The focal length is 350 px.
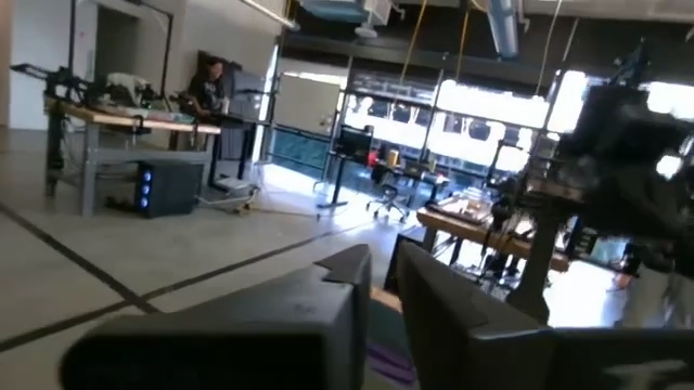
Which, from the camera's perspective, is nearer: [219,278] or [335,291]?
[335,291]

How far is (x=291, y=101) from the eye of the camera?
16.422 feet

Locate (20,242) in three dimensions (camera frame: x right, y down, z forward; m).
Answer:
(-2.154, 0.284, 2.267)

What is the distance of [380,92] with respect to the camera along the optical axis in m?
4.800

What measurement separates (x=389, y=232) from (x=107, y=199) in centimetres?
300.8

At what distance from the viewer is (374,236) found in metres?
4.086

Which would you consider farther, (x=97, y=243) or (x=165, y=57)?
(x=165, y=57)

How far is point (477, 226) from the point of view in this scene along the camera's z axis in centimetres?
188.1

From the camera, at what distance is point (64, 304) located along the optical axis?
5.873 feet

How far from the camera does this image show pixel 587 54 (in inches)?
156.67

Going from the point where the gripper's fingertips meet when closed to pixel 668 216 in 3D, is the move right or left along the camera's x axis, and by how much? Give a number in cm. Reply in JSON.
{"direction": "right", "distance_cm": 24.6}

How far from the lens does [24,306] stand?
5.631 ft

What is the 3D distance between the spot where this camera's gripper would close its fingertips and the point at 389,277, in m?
2.735

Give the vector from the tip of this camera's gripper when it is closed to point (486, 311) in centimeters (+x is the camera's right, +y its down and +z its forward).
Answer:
(1.5, 0.2, -4.5)

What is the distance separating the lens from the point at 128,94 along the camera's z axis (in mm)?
3239

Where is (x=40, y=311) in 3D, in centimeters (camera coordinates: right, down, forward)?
(-152.2, 55.5, 170.9)

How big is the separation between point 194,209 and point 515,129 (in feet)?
12.358

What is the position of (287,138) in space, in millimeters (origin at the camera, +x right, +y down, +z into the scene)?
(-937, -907, 5269)

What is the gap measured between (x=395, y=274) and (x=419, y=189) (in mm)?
2178

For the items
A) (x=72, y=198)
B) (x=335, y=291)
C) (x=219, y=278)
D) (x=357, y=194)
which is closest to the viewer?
(x=335, y=291)

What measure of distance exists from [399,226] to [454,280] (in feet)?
15.255

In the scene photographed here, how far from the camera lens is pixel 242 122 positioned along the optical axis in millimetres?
3883

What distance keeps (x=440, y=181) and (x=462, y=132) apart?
70.4 centimetres

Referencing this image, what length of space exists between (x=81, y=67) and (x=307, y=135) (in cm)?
275.7

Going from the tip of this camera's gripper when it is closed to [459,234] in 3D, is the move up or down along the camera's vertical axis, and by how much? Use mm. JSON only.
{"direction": "down", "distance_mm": 171}

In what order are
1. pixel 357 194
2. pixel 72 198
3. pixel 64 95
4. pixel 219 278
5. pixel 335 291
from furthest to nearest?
pixel 357 194
pixel 72 198
pixel 64 95
pixel 219 278
pixel 335 291

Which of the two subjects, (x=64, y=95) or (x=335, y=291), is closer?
(x=335, y=291)
